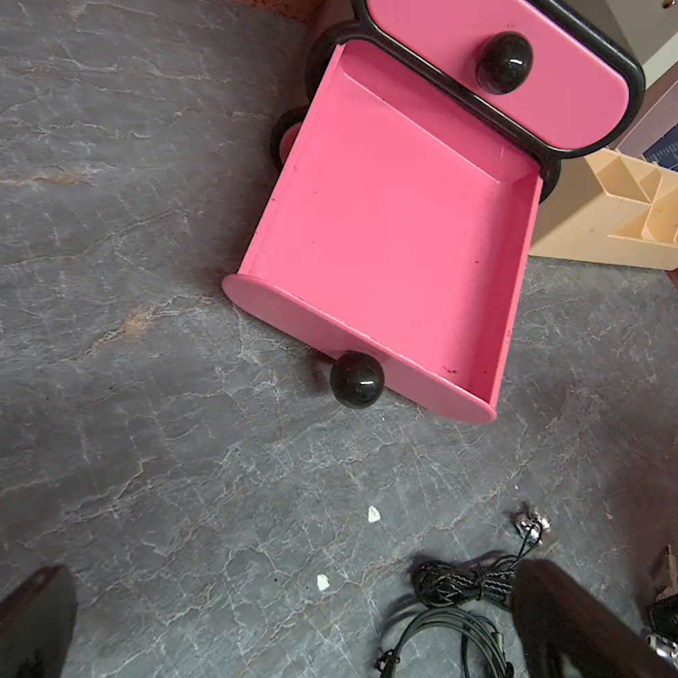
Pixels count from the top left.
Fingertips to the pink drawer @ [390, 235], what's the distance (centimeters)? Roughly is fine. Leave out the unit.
25
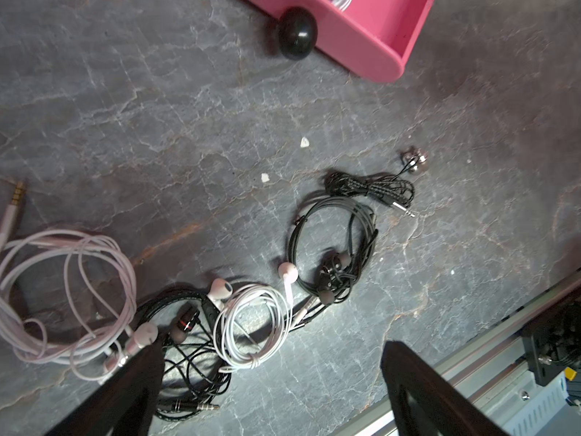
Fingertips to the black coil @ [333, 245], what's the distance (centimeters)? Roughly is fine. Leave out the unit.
14
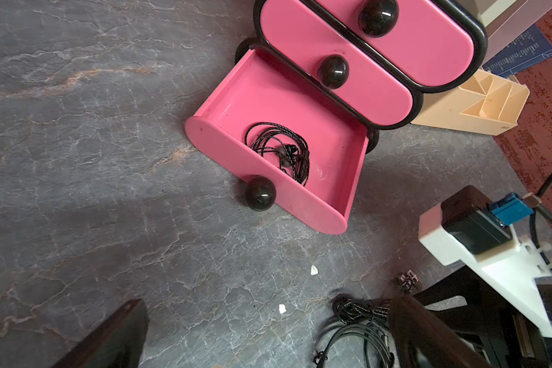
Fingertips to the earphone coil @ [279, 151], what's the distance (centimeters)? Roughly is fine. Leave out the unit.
20
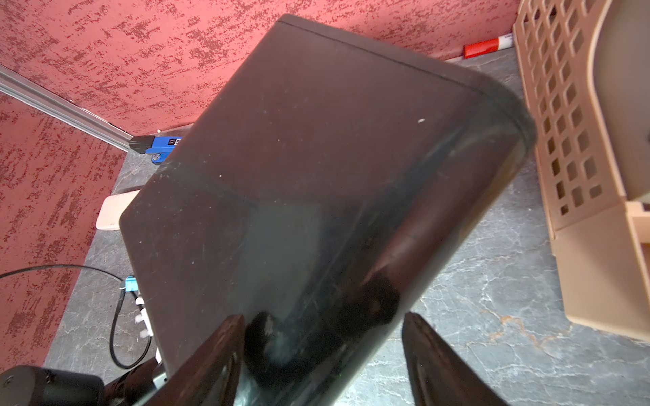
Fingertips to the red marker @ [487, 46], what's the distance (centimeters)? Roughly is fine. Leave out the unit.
38
